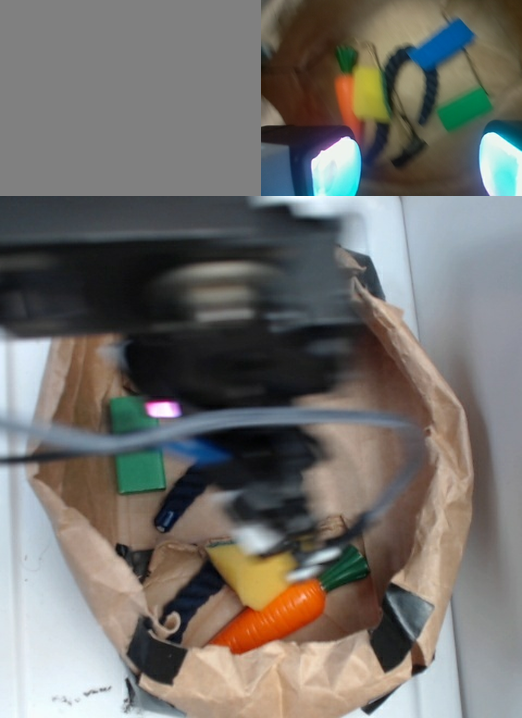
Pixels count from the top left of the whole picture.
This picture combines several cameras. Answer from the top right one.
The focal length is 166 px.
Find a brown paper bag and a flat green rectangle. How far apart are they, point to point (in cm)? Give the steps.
Brown paper bag: at (496, 16), depth ≈ 19.4 cm
Flat green rectangle: at (464, 108), depth ≈ 19.5 cm
Difference across the image ≈ 11.8 cm
Depth difference = 19.5 - 19.4 = 0.1 cm
Straight-line distance = √(difference across the image² + depth difference²) = √(11.8² + 0.1²) = 11.8 cm
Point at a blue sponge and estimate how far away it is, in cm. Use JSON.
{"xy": [440, 45], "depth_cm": 17.3}
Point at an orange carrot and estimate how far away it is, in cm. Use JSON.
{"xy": [344, 94], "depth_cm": 18.6}
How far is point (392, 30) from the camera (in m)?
0.204
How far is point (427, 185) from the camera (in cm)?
20.9
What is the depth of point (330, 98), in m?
0.212
